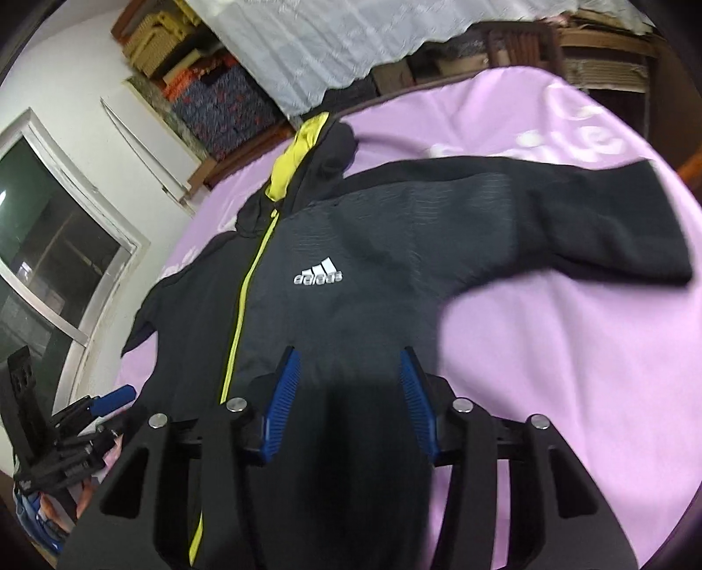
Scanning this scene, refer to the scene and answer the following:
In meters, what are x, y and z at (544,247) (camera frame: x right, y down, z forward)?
(0.125, -0.026, 0.138)

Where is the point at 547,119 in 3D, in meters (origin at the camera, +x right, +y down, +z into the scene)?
(0.248, -0.209, 0.217)

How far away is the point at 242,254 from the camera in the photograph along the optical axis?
0.323 metres

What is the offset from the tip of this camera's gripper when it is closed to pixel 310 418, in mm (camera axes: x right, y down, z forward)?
(-26, 48, 32)

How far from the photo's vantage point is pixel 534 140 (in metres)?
0.213

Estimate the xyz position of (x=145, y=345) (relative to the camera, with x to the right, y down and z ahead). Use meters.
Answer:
(-0.356, 0.102, 0.371)

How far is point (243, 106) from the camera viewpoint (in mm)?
1081

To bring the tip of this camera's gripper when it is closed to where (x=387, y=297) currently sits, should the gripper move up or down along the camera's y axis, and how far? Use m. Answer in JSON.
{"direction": "up", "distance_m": 0.030}

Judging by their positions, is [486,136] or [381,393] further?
[486,136]

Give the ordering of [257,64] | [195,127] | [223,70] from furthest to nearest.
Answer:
[195,127] > [223,70] > [257,64]

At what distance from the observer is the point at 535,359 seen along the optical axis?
12.6 cm

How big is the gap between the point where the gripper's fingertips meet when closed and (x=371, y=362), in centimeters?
4.0

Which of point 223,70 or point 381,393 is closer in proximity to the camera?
point 381,393

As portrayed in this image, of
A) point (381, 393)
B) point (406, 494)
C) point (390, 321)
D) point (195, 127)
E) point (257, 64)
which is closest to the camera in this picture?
point (406, 494)

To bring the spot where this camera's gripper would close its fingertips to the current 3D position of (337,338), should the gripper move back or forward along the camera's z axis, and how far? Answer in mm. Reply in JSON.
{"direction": "forward", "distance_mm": 57}

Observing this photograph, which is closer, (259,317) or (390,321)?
(390,321)

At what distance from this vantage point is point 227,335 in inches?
9.74

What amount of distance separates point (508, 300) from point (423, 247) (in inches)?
2.78

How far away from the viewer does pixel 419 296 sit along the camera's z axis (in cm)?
16.9

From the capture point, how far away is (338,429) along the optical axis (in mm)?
147

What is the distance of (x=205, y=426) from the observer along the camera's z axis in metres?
0.064

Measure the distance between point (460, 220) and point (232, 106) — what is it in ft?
4.696

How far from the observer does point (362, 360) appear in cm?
16.9

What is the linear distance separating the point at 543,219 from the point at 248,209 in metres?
0.373

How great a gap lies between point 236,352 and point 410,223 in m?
0.187

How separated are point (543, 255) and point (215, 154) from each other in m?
1.694

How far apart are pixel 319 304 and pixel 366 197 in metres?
0.116
